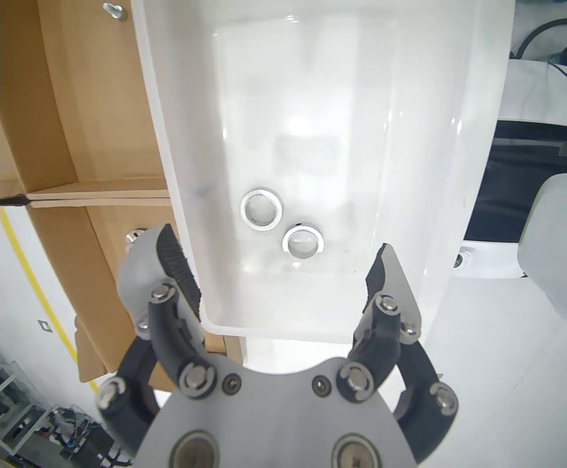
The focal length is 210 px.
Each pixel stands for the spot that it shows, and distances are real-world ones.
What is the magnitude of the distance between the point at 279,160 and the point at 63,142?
281 mm

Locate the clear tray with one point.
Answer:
(150,88)

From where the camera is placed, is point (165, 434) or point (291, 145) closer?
point (165, 434)

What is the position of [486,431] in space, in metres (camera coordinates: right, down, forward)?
(1.703, 1.576, 1.459)

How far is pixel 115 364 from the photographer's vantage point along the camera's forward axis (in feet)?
1.166

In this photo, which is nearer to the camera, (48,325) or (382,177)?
(382,177)

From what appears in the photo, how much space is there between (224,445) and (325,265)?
0.237 metres

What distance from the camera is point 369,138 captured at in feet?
0.689

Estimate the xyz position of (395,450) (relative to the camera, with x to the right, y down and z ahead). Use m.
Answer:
(0.029, 0.052, 0.047)

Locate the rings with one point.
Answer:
(243, 208)

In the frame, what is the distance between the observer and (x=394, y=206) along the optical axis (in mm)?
232

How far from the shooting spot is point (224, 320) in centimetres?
22.3

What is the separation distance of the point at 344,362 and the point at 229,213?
0.216m

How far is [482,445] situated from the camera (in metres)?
1.536

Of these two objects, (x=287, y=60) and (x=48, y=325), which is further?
(x=48, y=325)

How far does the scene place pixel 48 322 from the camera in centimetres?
161.7

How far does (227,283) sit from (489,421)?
2.476m

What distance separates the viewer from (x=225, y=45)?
0.193 meters

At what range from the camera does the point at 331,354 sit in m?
0.341
